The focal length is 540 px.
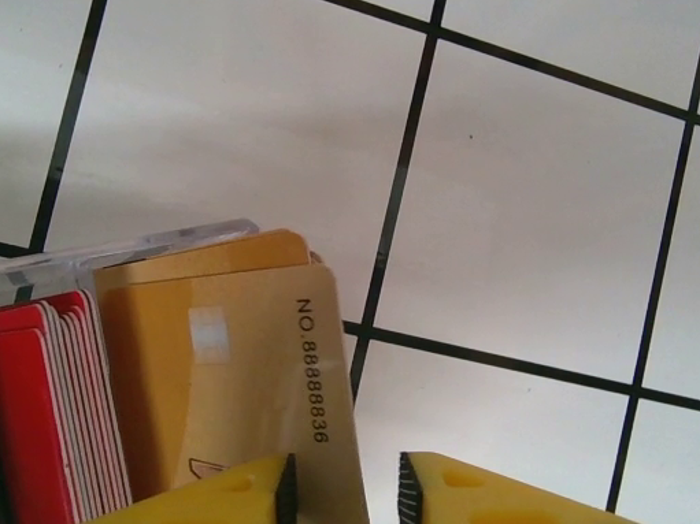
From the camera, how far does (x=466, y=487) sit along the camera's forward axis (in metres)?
0.075

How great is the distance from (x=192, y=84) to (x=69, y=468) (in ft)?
0.370

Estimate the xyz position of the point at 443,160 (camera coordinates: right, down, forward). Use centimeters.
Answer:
(3.0, -3.3, 17.8)

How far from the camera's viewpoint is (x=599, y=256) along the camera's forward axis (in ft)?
0.618

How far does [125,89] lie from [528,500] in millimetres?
150

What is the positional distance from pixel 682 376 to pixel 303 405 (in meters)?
0.163

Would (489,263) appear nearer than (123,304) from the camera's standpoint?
No

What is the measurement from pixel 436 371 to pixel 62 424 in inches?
4.44

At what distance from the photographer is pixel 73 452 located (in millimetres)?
97

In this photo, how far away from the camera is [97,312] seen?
0.336 ft

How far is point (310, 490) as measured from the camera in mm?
93

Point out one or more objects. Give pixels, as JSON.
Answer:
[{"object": "tan card", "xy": [241, 360]}]

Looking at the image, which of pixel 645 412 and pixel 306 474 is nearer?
pixel 306 474

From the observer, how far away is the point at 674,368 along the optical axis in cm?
19.3

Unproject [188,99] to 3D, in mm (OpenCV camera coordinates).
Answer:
(-48, -49, 162)

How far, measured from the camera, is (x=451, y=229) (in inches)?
6.99

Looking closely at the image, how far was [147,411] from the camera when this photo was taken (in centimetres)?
10.6

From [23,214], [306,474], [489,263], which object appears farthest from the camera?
[489,263]
